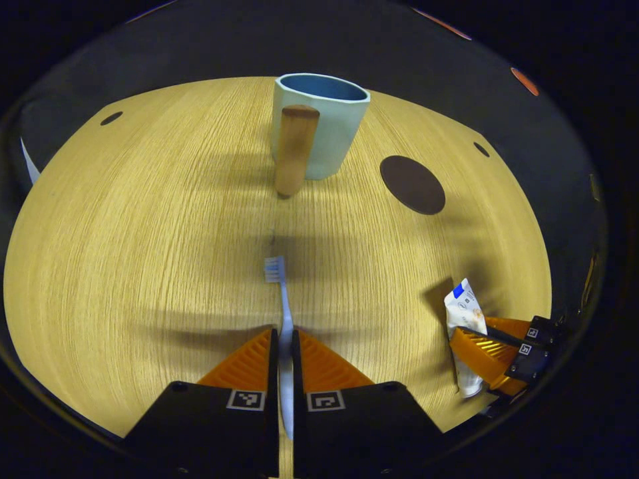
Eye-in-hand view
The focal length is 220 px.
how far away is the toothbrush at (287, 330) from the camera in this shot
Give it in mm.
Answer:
Approximately 150 mm.
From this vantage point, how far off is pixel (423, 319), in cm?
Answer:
Approximately 19.1 cm.
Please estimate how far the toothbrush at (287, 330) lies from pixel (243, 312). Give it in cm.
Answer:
Approximately 4.1 cm.
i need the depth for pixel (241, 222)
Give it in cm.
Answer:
Approximately 19.4 cm.
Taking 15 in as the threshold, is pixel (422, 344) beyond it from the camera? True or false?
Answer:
False.
